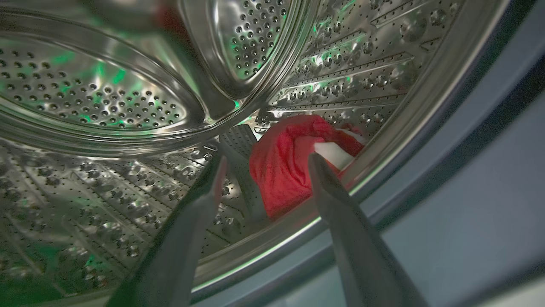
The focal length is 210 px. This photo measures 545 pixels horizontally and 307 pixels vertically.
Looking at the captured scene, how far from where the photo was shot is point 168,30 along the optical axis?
1.016 ft

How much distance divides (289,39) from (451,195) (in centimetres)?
35.6

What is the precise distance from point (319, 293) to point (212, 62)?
0.36 m

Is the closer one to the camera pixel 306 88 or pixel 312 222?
pixel 312 222

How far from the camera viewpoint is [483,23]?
0.334ft

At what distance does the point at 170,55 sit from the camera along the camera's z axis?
333 mm

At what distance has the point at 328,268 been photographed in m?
0.15

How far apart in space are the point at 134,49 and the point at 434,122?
37.8 cm

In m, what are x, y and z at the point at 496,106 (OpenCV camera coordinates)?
(0.112, -0.021, 0.099)

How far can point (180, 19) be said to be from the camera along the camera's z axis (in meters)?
0.31

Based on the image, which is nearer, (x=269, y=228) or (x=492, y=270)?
(x=492, y=270)

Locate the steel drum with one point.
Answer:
[106,98]

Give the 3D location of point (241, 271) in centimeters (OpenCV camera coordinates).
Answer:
(-2.4, 10.1, 17.2)

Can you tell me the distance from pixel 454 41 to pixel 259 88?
1.097 ft

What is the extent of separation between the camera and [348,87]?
34.2 centimetres

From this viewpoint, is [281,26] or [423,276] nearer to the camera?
[423,276]

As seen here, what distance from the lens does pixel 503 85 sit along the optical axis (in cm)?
9.6

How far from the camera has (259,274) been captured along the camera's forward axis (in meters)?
0.17
